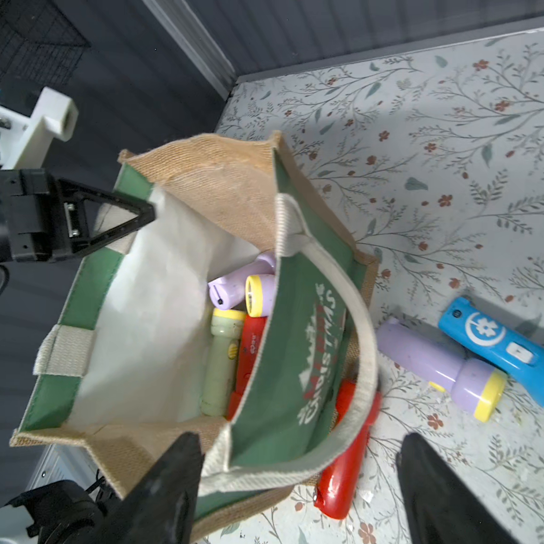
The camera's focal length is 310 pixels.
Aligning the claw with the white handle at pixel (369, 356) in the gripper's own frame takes 5.1 centimetres right and 7.9 centimetres down.
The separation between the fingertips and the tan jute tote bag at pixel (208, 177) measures 24.3 centimetres.
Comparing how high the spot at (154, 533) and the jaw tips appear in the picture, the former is lower.
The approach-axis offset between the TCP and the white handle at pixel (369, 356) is 13.3 centimetres.
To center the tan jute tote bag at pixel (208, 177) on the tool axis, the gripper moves 8.7 centimetres left and 3.4 centimetres up.
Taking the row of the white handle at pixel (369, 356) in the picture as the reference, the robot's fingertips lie below it.
